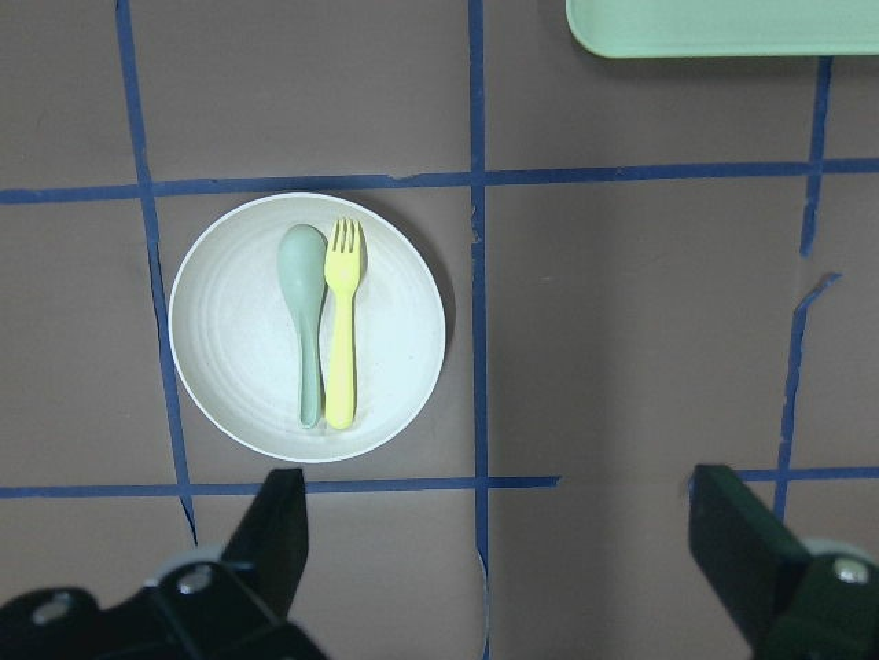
<question>How far do the fingertips need to slide left or right to match up with the plate @ (230,326)? No need to be exact.</question>
<answer>184mm left.</answer>
<question>Tool tip moves 600mm along its heading. Still short of the plate @ (230,326) afterwards? (Y/N)</question>
<answer>N.</answer>
